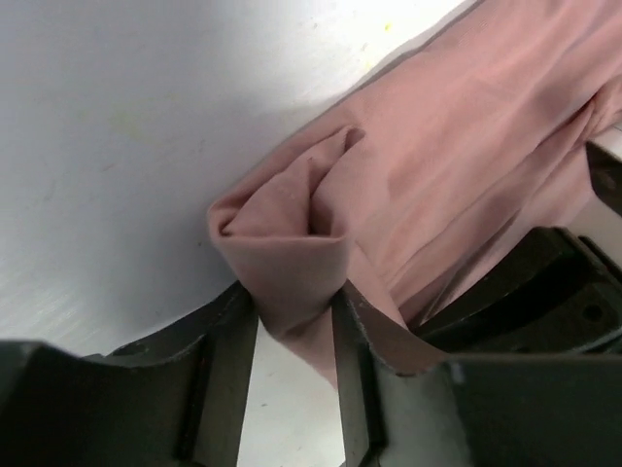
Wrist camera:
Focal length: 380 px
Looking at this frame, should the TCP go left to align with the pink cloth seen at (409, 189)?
nope

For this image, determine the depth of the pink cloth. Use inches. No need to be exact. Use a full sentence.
Looking through the camera, the pink cloth is about 7 in away.

